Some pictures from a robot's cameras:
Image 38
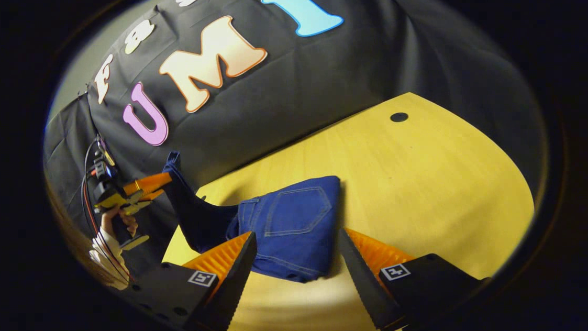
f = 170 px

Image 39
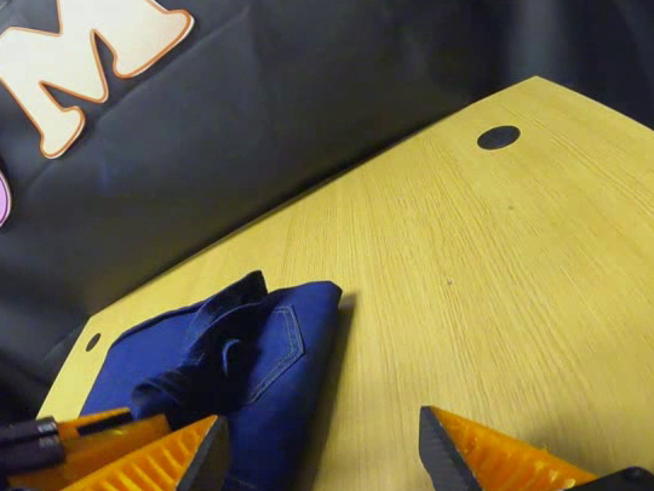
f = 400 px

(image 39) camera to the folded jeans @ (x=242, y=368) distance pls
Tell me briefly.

The folded jeans @ (x=242, y=368) sit 30.8 cm from the camera.

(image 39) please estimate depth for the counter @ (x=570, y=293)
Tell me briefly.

The camera is separated from the counter @ (x=570, y=293) by 24.6 cm.

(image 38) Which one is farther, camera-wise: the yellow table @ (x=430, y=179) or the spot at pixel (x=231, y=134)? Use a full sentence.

Measured from the camera, the farther of the yellow table @ (x=430, y=179) and the spot at pixel (x=231, y=134) is the spot at pixel (x=231, y=134).

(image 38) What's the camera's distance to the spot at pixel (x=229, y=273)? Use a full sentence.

Along the camera's viewing axis, the spot at pixel (x=229, y=273) is 8.0 cm out.

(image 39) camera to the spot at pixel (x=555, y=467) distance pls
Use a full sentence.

Looking through the camera, the spot at pixel (x=555, y=467) is about 8.7 cm away.

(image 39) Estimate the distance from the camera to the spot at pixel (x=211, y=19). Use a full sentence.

The camera sees the spot at pixel (x=211, y=19) at a depth of 49.3 cm.

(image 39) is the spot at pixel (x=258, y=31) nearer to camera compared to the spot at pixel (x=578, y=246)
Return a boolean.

False

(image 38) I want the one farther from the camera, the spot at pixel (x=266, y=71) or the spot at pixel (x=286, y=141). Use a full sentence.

Comparing how far the spot at pixel (x=266, y=71) and the spot at pixel (x=286, y=141) are from the camera, the farther is the spot at pixel (x=286, y=141).

